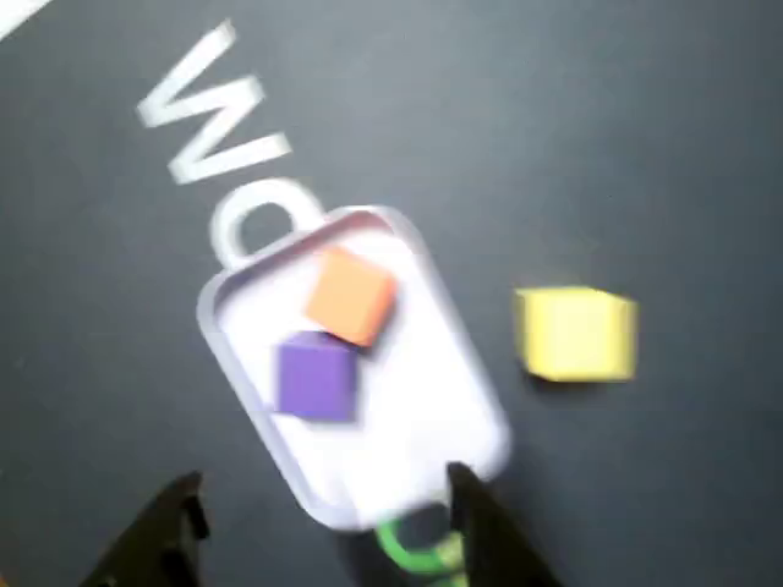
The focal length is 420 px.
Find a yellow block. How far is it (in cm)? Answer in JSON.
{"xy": [575, 332], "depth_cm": 13.3}
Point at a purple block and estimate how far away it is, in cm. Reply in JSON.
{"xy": [316, 378], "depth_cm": 15.1}
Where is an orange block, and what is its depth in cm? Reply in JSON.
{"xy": [351, 295], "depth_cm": 14.6}
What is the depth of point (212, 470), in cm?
18.2
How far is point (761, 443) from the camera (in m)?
0.156
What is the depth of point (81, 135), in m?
0.167
